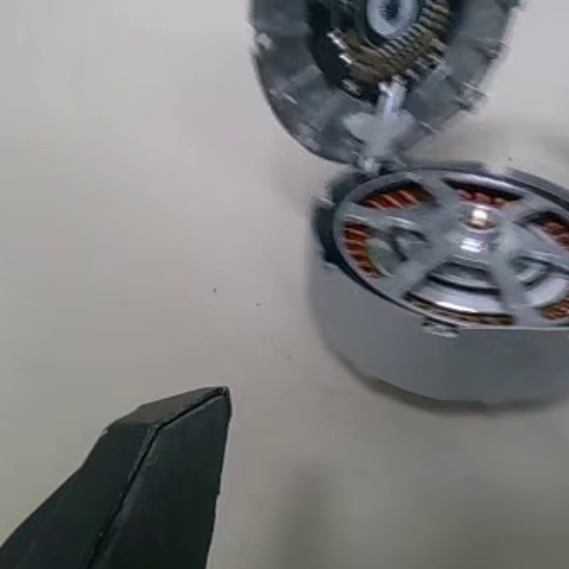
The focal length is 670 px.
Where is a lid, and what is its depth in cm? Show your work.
Position in the image: (380, 14)
Edges: (255, 40), (502, 40)
Size in pixels = 502 - 255 = 247 px
Actual size ≈ 6.7 cm
Depth = focal length * actual size / size in pixels = 670 * 6.7 / 247 = 18.2 cm
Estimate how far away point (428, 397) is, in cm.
17.1
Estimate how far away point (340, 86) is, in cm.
18.6
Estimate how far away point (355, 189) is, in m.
0.179
